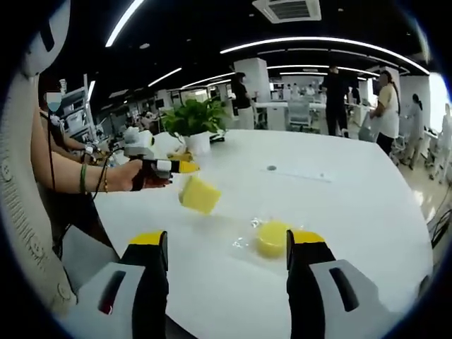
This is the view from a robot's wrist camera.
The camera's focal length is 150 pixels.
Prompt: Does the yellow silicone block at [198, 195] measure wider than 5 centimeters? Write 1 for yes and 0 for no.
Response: 1

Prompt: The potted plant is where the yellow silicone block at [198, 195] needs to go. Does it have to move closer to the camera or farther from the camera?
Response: Farther

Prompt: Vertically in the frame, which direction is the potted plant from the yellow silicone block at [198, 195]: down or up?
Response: Up

